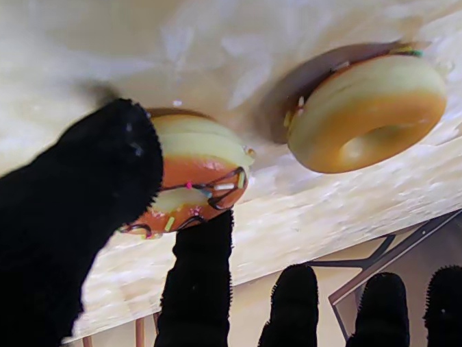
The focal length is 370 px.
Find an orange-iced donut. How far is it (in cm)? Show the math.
Location: (371, 110)
Edges: (288, 146), (443, 80)
Apparent span = sqrt((443 - 288)**2 + (146 - 80)**2) = 168 px
True span ~ 4.9 cm
Distance = focal length * true span / apparent span = 370 * 4.9 / 168 = 10.8 cm
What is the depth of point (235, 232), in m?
0.24
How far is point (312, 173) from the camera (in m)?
0.18
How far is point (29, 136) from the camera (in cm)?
9.6
